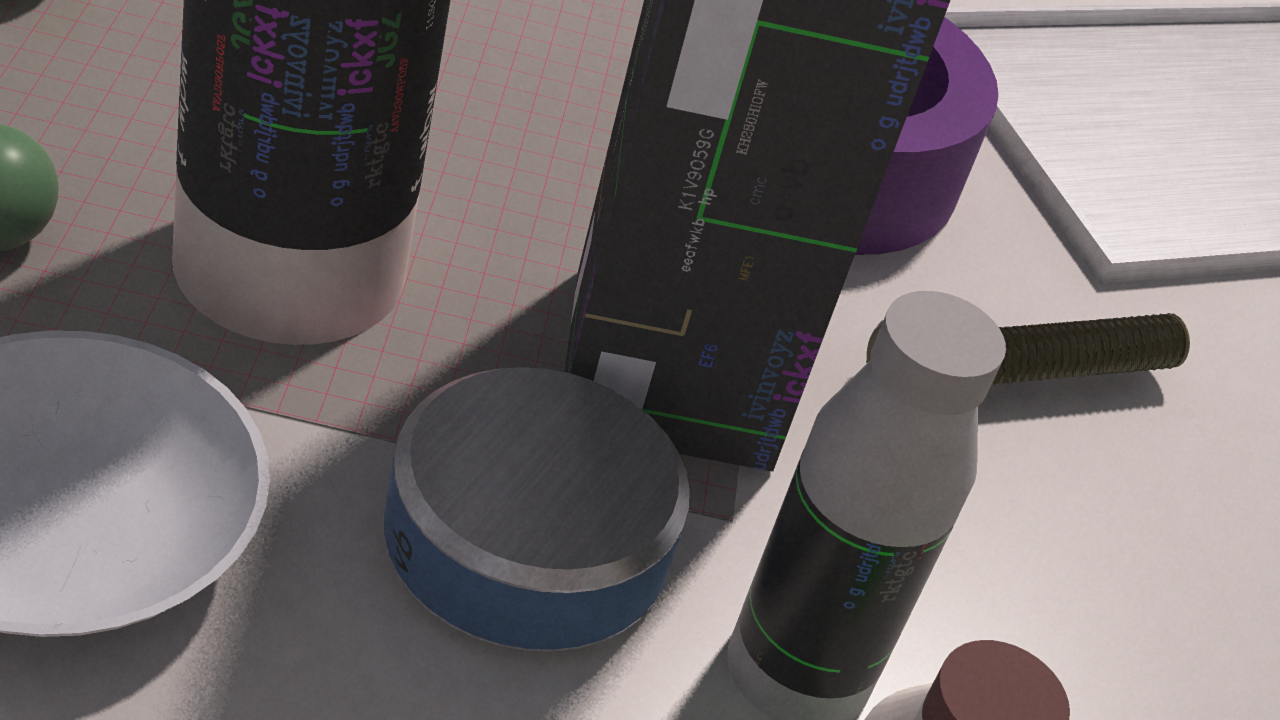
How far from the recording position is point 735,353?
555mm

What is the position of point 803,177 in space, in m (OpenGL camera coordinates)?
(0.045, 0.050, -0.509)

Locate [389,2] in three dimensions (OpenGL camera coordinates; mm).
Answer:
(-69, 98, -506)

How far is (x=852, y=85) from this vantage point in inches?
19.20

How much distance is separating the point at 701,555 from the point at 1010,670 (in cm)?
15.7

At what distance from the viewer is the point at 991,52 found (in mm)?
797

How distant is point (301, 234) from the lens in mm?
555

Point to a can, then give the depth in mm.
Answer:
[534, 508], 510 mm

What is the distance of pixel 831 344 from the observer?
641 mm

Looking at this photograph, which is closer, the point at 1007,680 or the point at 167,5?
the point at 1007,680

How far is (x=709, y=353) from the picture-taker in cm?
55.5

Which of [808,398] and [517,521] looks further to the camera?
[808,398]

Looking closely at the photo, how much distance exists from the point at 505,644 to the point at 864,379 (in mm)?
131

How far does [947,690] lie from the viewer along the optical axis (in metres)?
0.407

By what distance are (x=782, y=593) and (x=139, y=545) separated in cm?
17.8

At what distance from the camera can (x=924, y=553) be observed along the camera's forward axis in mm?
472

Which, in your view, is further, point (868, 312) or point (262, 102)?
point (868, 312)

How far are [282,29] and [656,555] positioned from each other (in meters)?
0.177
